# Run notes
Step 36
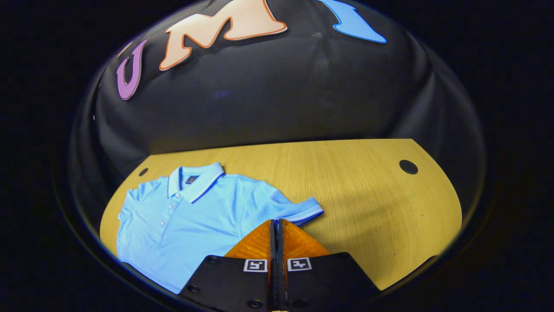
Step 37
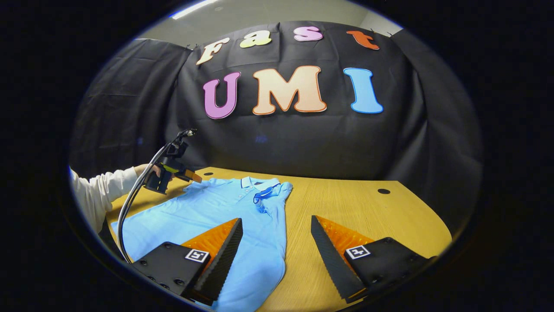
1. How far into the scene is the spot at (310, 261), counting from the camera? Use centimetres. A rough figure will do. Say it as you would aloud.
seventeen centimetres
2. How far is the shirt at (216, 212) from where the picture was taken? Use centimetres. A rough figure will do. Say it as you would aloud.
thirty-three centimetres
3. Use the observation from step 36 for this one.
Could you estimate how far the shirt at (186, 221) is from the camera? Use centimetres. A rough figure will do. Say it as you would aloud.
nineteen centimetres
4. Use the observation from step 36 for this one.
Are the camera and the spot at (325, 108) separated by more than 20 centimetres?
yep
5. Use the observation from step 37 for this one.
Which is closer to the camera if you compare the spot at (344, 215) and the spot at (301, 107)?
the spot at (344, 215)
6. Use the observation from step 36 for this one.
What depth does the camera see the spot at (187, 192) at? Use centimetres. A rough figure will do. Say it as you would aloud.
twenty-six centimetres
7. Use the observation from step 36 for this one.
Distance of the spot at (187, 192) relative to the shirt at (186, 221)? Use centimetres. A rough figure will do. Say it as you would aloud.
nine centimetres
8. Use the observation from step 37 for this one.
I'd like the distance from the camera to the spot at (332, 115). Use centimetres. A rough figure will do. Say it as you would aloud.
fifty-seven centimetres
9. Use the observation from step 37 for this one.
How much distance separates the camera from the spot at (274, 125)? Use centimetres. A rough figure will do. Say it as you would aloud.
sixty-six centimetres
